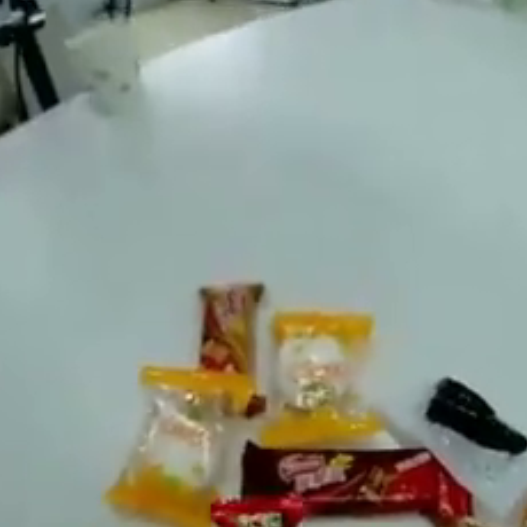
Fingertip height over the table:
6.5cm
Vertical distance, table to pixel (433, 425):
0.0cm
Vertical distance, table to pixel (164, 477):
1.6cm
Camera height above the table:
19.9cm
